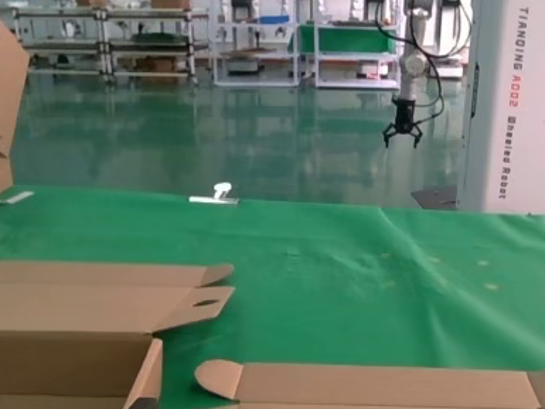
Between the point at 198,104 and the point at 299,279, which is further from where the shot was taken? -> When the point at 299,279 and the point at 198,104 are compared by camera distance, the farther is the point at 198,104.
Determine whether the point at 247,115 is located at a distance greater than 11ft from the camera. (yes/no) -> Yes.
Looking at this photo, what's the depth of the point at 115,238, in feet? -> The point at 115,238 lies at roughly 2.4ft from the camera.
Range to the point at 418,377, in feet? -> Looking through the camera, the point at 418,377 is about 1.5ft away.
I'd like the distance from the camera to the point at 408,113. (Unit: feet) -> From where the picture was taken, the point at 408,113 is about 6.6ft away.
